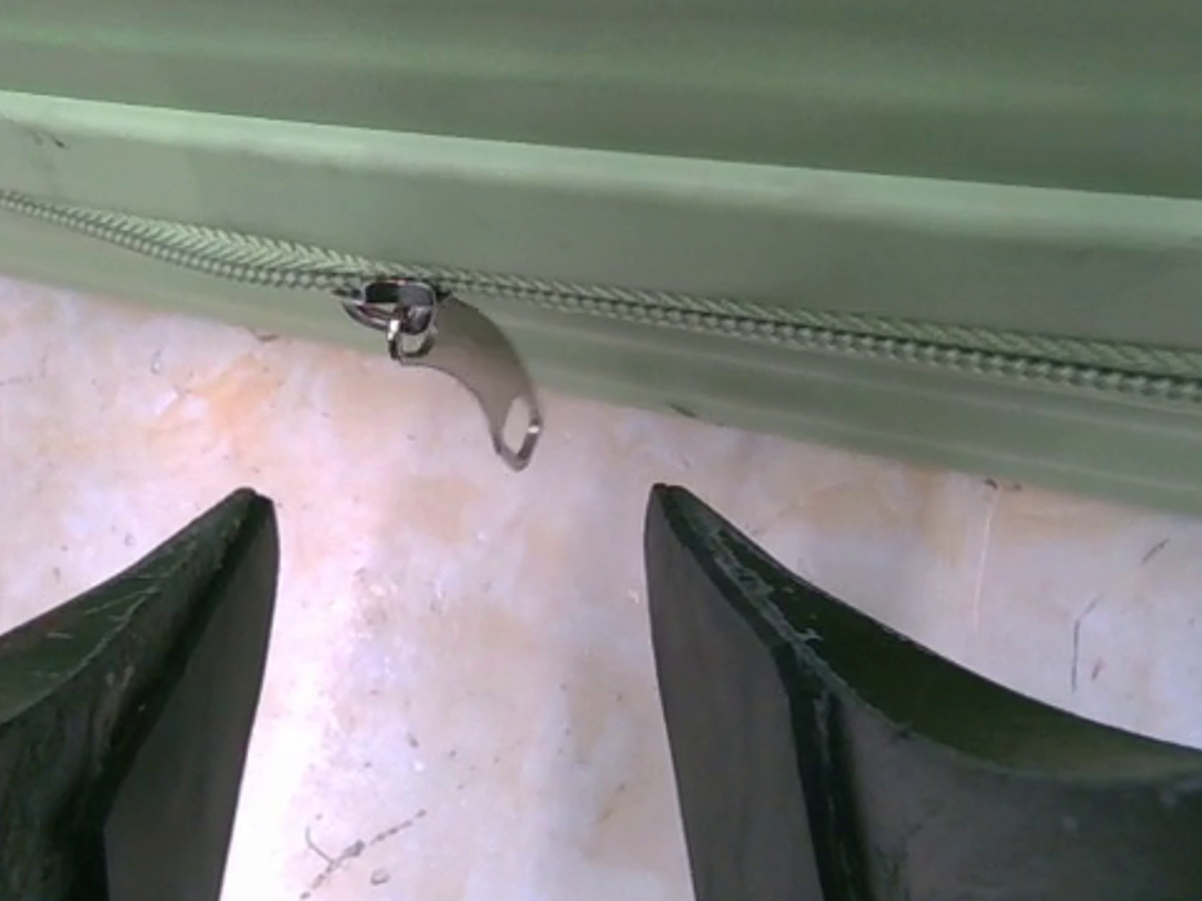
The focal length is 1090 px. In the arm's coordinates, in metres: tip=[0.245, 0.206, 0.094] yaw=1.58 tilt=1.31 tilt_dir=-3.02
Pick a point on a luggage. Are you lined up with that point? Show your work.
Luggage: pixel (882, 103)
Going straight down, the gripper lands at: (615, 618)
Error right in the picture ≈ 0.060 m
Error up in the picture ≈ 0.012 m
Picture right, in the arm's axes = (cos(yaw), sin(yaw)) = (cos(1.58), sin(1.58)) = (-0.009, 1.000)
Picture up, in the arm's axes = (-sin(yaw), cos(yaw)) = (-1.000, -0.009)
Move = error right × picture right + error up × picture up = 0.060 × (-0.009, 1.000) + 0.012 × (-1.000, -0.009) = (-0.013, 0.060) m
New position = tip + move = (0.245, 0.206) + (-0.013, 0.060) = (0.232, 0.266) m
Distance to move = √((-0.013)² + 0.060²) = 0.061 m
Lined up (within 0.02 m)? 0.061 ≥ 0.02, so no
